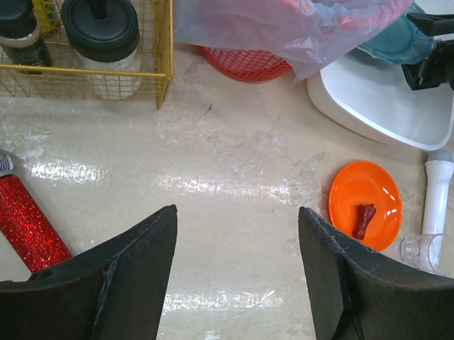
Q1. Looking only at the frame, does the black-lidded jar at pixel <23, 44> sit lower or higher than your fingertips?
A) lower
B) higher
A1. B

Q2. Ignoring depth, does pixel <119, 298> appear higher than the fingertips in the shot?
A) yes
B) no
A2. B

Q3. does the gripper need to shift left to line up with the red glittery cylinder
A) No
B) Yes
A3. B

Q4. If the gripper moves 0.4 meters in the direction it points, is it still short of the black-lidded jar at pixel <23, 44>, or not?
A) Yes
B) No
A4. B

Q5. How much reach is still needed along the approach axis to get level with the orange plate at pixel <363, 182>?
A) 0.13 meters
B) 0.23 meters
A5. B

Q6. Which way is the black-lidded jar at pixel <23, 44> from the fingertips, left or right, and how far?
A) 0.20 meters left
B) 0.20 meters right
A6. A

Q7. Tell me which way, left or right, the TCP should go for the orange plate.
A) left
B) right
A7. B

